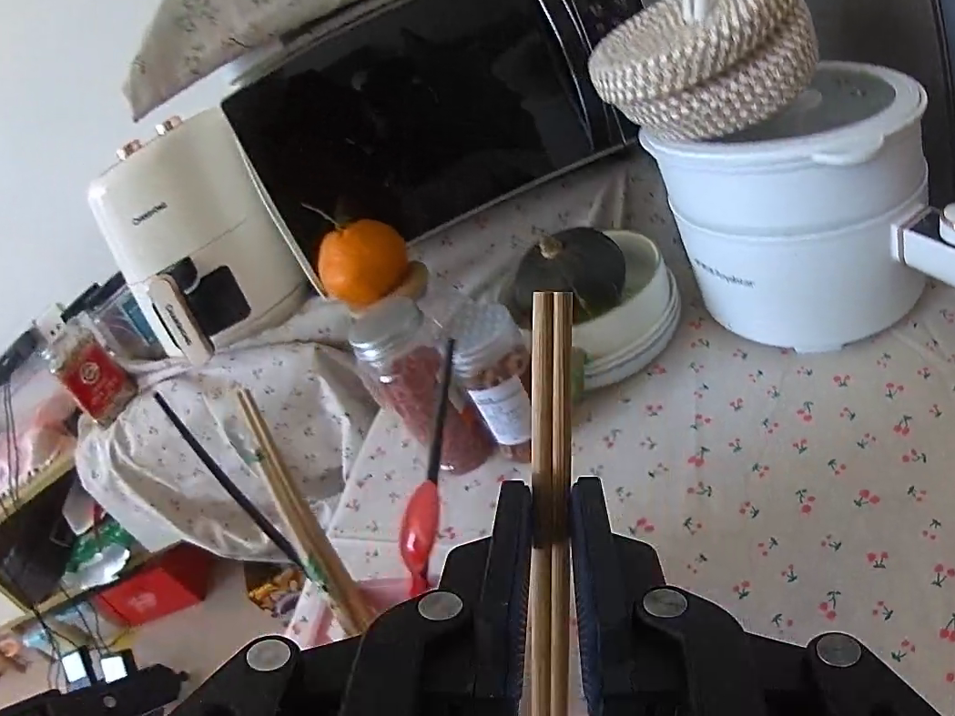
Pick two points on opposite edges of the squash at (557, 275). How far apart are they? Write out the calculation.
Actual size ≈ 9.5 cm
Endpoints: (513, 276), (625, 274)
Size in pixels = √((625 - 513)² + (276 - 274)²) = 112 px
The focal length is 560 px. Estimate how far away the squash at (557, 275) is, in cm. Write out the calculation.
Distance = focal length · actual size / size in pixels = 560 · 9.5 / 112 = 47.5 cm
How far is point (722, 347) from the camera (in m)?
0.46
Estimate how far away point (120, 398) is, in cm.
62.2
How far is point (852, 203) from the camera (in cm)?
31.9
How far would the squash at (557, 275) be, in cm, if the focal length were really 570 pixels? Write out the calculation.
Distance = focal length · actual size / size in pixels = 570 · 9.5 / 112 = 48.3 cm
